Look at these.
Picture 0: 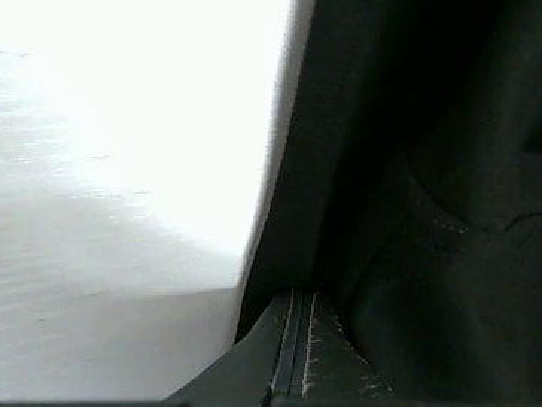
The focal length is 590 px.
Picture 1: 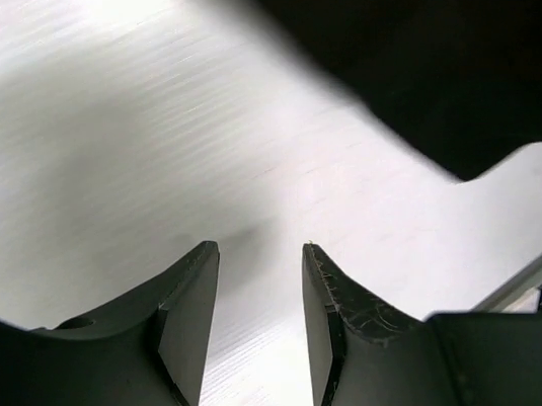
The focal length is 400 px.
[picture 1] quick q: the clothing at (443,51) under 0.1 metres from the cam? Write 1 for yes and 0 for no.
0
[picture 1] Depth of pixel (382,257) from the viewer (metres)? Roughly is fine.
Pixel (382,257) has a depth from the camera of 0.24 metres.
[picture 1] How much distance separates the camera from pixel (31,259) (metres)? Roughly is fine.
The camera depth at pixel (31,259) is 0.14 metres.
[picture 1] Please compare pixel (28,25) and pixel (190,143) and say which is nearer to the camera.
Comparing how far pixel (28,25) and pixel (190,143) are from the camera, the nearer is pixel (28,25).
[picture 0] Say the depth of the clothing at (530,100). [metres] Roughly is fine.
The distance between the camera and the clothing at (530,100) comes out to 0.15 metres.
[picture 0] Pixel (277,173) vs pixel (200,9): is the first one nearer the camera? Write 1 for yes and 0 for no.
0
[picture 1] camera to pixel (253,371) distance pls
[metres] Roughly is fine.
The estimated depth of pixel (253,371) from the camera is 0.22 metres.
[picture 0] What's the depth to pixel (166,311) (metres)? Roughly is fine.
Pixel (166,311) sits 0.13 metres from the camera.
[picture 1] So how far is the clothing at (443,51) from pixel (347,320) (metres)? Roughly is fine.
The direct distance between the clothing at (443,51) and pixel (347,320) works out to 0.15 metres.
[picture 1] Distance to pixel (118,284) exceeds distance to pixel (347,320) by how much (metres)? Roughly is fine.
The camera's distance to pixel (118,284) is greater than its distance to pixel (347,320) by 0.08 metres.
